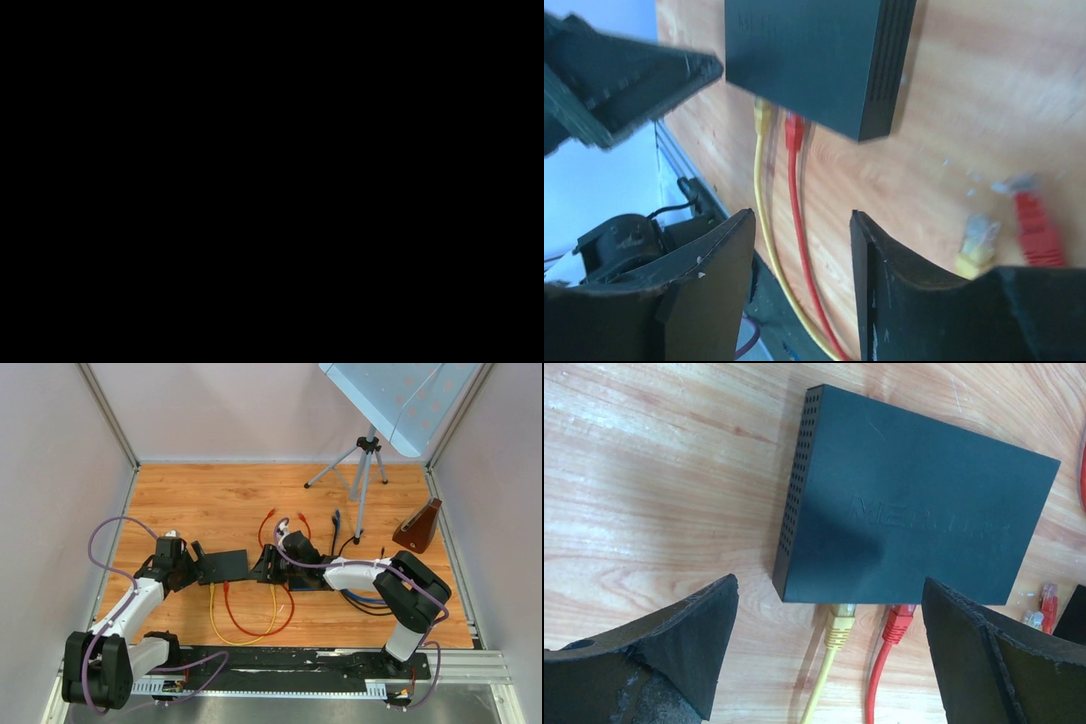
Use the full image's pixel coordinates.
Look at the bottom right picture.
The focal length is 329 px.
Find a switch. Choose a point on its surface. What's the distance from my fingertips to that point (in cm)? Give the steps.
Where the fingertips would meet: pixel (828, 584), depth: about 14.9 cm
Switch: pixel (913, 512), depth: about 16.9 cm
Forward = object depth - fingertip depth = 16.9 - 14.9 = 2.0 cm
Right of the fingertips: about 4.4 cm
Down from the fingertips: about -3.5 cm
Straight-line distance = sqrt(forward^2 + right^2 + down^2) = sqrt(2.0^2 + 4.4^2 + (-3.5)^2) = 6.0 cm
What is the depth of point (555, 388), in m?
0.121
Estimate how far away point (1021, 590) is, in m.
0.264
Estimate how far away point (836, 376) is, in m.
0.157
